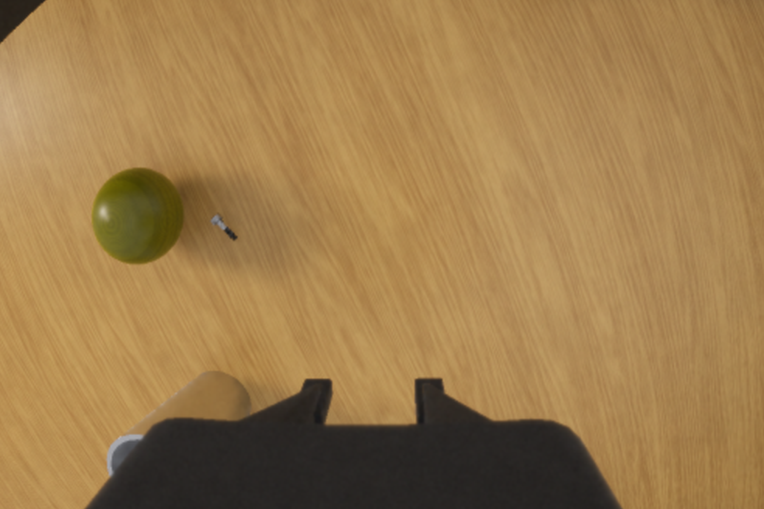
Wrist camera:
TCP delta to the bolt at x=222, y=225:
left 96 millimeters, up 43 millimeters, forward 116 millimeters
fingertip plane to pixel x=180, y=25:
121 millimeters
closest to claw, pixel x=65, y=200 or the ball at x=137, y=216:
the ball at x=137, y=216
